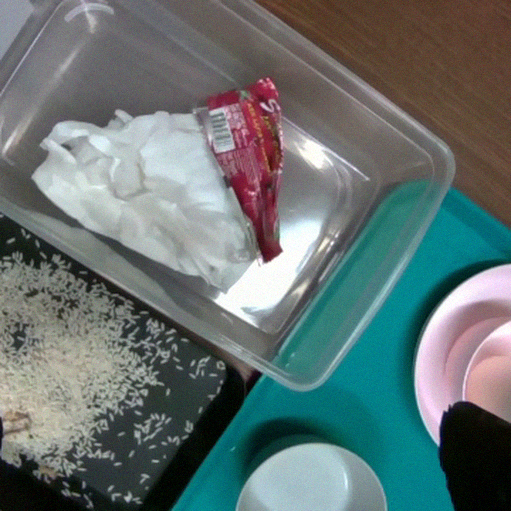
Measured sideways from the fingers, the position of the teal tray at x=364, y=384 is 12.2 cm right.
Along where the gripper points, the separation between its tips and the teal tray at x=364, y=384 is 24.1 cm.
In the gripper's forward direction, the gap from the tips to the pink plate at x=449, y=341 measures 25.6 cm.
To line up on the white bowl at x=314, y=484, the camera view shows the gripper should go down.
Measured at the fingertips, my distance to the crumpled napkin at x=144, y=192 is 26.9 cm.
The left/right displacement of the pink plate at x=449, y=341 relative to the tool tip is 19.5 cm right.
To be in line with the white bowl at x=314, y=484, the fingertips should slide 7.8 cm right.
